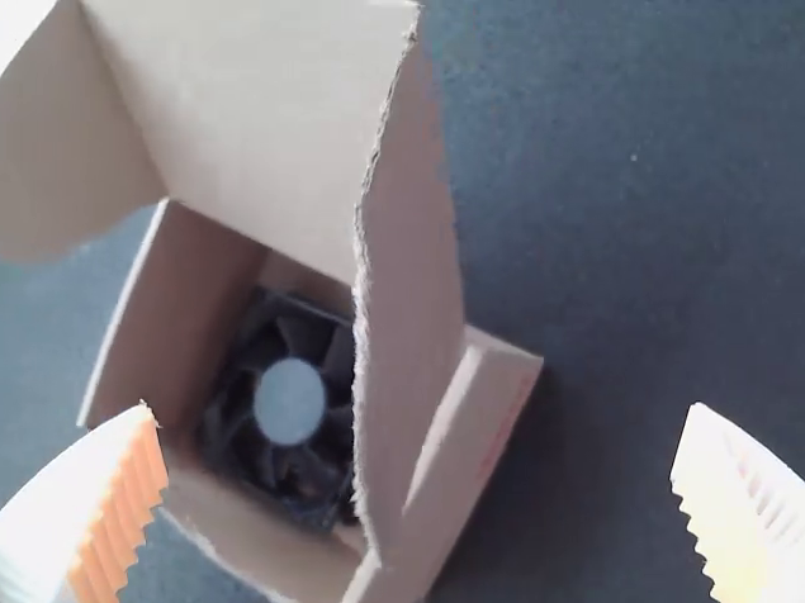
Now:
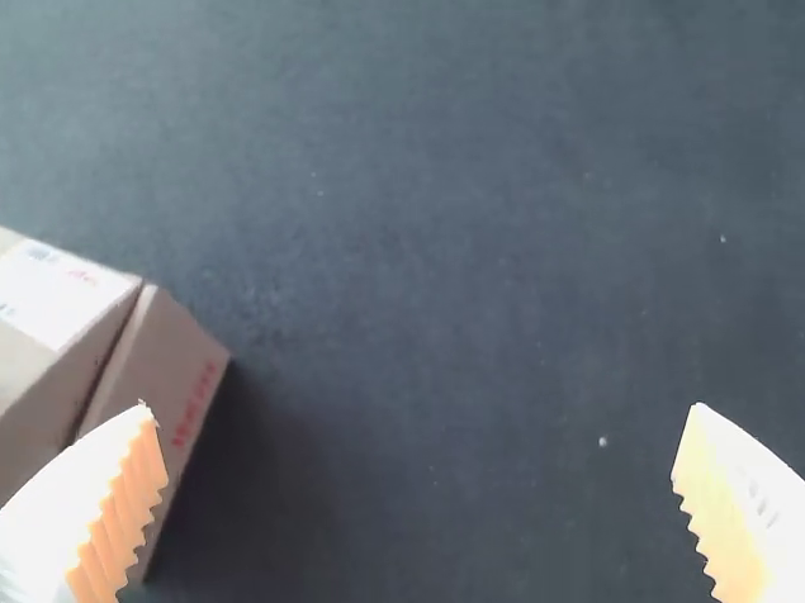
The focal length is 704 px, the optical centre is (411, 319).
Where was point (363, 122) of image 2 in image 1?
[681, 90]
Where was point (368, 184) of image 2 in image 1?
[692, 170]
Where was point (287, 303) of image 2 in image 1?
[607, 305]
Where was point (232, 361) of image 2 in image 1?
[544, 365]
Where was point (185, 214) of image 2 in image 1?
[485, 183]
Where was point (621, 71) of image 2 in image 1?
out of view
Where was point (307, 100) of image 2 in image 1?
[615, 54]
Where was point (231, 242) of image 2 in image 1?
[542, 224]
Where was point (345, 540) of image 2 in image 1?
[643, 564]
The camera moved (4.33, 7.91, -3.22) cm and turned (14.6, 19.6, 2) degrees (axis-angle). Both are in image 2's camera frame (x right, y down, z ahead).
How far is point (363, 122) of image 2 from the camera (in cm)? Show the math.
Match in image 1: (681, 90)
Lens distortion: too large to triangulate
Estimated depth ~ 37.5 cm
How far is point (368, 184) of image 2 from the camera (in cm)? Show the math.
Match in image 1: (692, 170)
Lens distortion: too large to triangulate
Estimated depth ~ 35.9 cm
